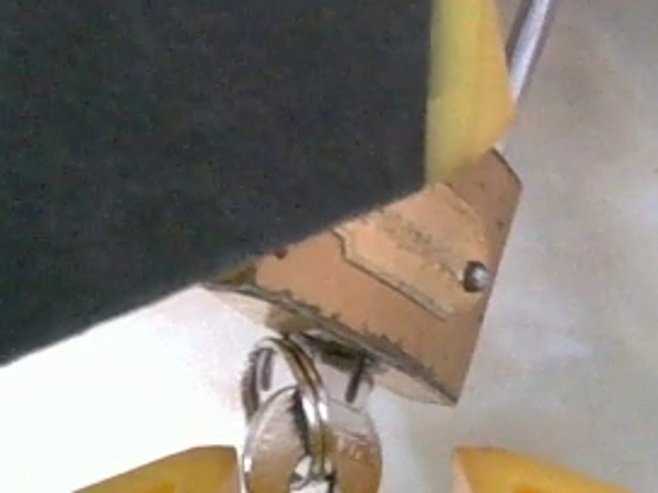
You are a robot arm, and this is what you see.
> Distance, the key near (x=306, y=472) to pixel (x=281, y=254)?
22 millimetres
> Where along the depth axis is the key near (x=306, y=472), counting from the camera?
91 millimetres
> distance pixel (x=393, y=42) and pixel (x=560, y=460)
122 millimetres
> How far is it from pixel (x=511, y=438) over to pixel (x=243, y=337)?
49 millimetres
